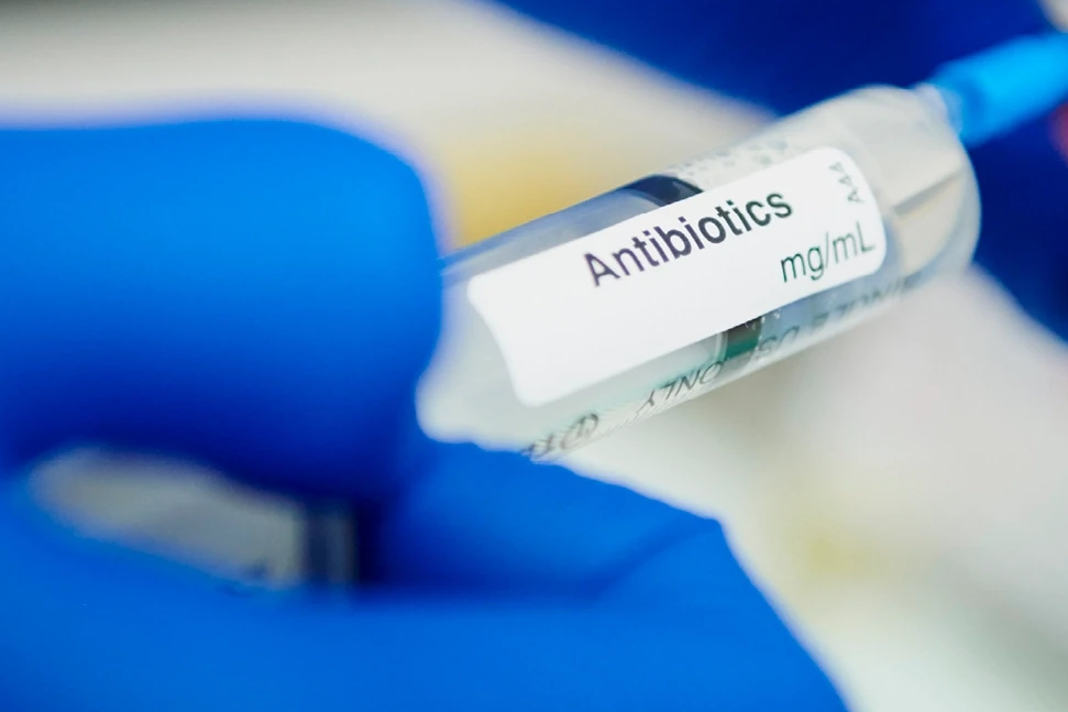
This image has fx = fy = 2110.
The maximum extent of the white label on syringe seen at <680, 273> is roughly twenty-nine millimetres.
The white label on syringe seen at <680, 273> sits one hundred fifty-three millimetres from the camera.
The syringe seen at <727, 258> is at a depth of one hundred fifty-five millimetres.
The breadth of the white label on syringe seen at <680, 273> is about ten millimetres.
